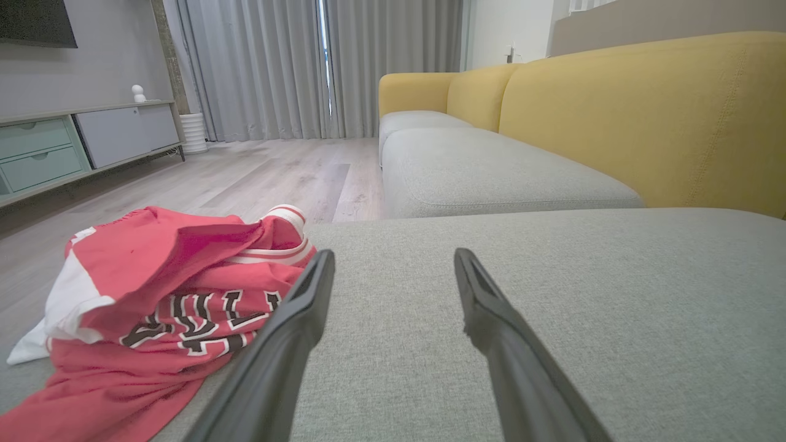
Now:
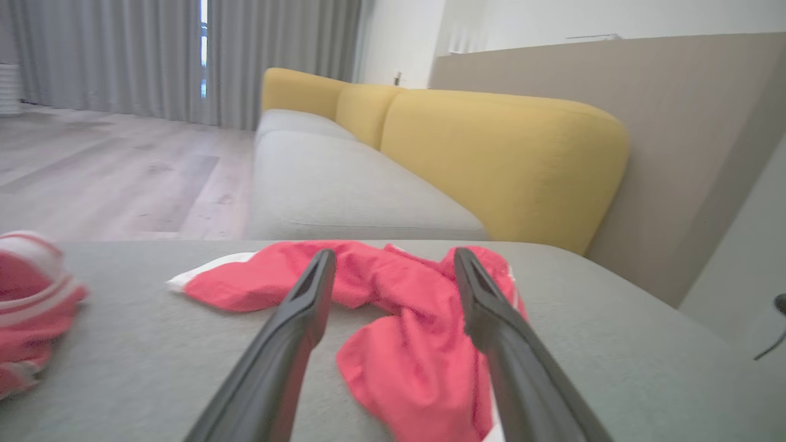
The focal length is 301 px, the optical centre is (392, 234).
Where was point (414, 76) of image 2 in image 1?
[528, 49]
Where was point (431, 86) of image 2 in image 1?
[551, 54]
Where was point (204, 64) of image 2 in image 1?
[328, 85]
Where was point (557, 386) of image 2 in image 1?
on the gripper
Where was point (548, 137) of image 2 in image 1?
[718, 79]
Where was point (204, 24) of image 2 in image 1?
[325, 50]
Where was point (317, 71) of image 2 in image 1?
[425, 70]
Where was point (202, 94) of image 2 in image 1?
[330, 112]
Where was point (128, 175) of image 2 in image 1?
[286, 187]
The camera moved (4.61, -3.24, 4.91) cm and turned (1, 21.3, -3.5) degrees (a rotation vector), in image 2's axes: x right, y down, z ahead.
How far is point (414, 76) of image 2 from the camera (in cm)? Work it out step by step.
Match in image 1: (528, 49)
Lens distortion: small
Corrected for the turn = (528, 49) rotated by (-1, -21.3, 3.5) degrees = (417, 77)
Shift in x = 417 - 414 = 3 px, too small to triangulate
Estimated depth: about 201.4 cm
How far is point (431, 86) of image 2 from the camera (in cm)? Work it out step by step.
Match in image 1: (551, 54)
Lens distortion: small
Corrected for the turn = (551, 54) rotated by (-1, -21.3, 3.5) degrees = (435, 87)
Shift in x = 435 - 431 = 4 px, too small to triangulate
Estimated depth: about 184.0 cm
